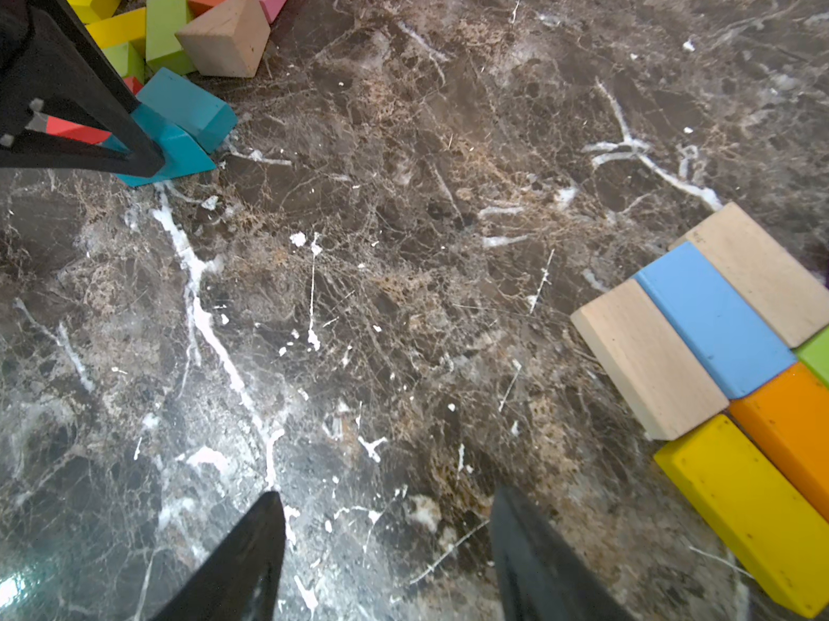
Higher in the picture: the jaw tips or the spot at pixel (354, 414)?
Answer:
The spot at pixel (354, 414).
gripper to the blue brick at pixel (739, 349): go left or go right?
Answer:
right
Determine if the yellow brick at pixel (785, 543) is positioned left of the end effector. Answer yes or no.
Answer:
No.
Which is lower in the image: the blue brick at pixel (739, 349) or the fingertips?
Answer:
The fingertips.
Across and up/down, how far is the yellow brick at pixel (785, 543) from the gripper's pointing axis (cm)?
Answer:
right 14.3 and down 4.3
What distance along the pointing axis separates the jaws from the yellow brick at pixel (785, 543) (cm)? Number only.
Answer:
1.8
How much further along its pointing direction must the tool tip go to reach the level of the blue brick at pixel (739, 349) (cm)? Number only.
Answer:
6.3
